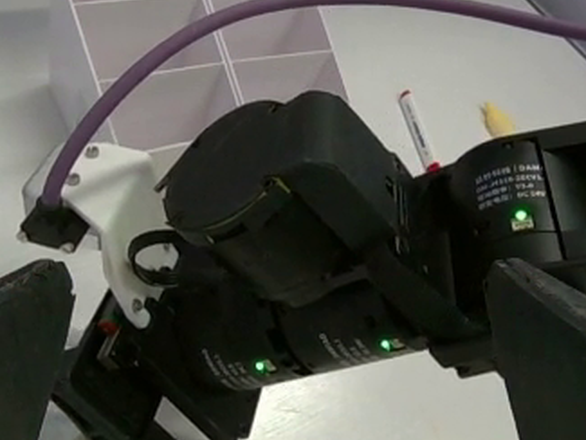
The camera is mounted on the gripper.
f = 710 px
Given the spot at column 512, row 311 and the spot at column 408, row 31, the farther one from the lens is the spot at column 408, row 31.
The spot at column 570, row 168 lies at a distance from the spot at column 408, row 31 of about 539 mm.
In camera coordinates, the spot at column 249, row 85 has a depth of 522 mm.
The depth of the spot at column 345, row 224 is 231 mm.
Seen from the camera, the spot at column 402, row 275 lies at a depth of 239 mm.
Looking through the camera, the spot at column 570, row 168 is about 249 mm away.
